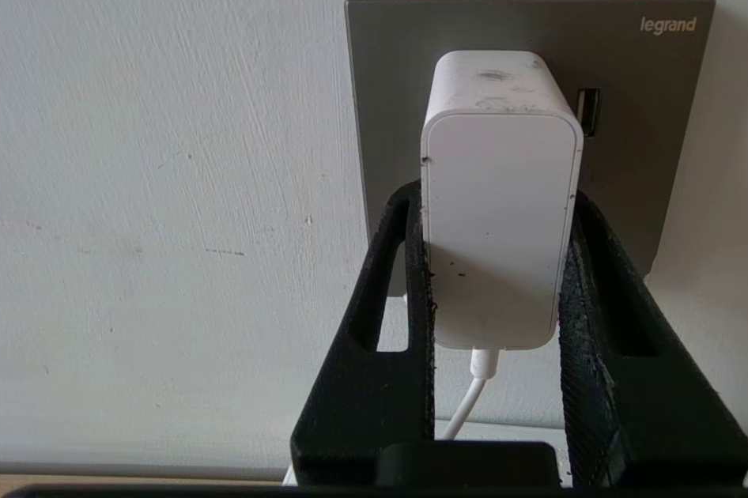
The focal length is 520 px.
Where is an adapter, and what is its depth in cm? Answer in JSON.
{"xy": [500, 198], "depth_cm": 10.0}
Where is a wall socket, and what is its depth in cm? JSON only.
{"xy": [650, 86], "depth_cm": 13.0}
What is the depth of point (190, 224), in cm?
16.8
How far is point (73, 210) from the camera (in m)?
0.168
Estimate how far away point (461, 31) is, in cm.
12.5
